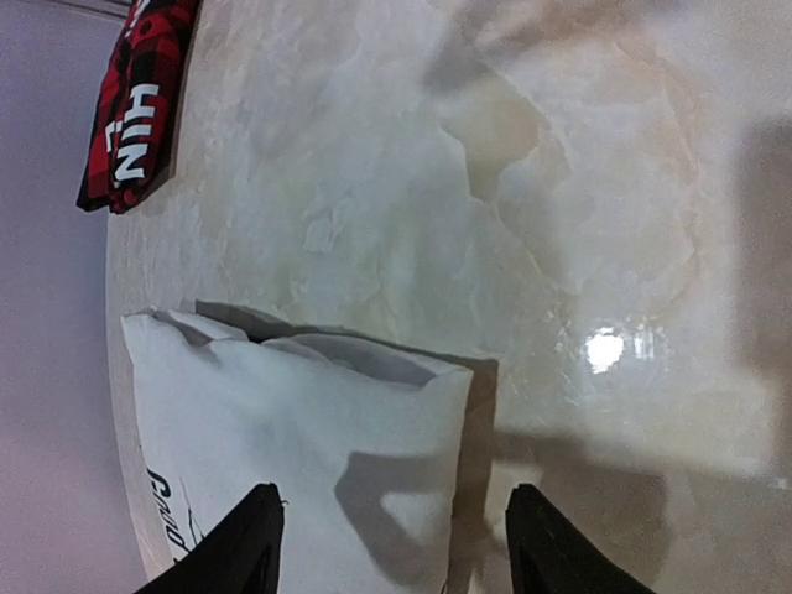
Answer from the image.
**distance camera the white T-shirt at pixel 298,459
A) 2.6 cm
B) 5.5 cm
C) 11.7 cm**
C

**is the white T-shirt at pixel 298,459 more right than the gripper fingers
A) No
B) Yes**
A

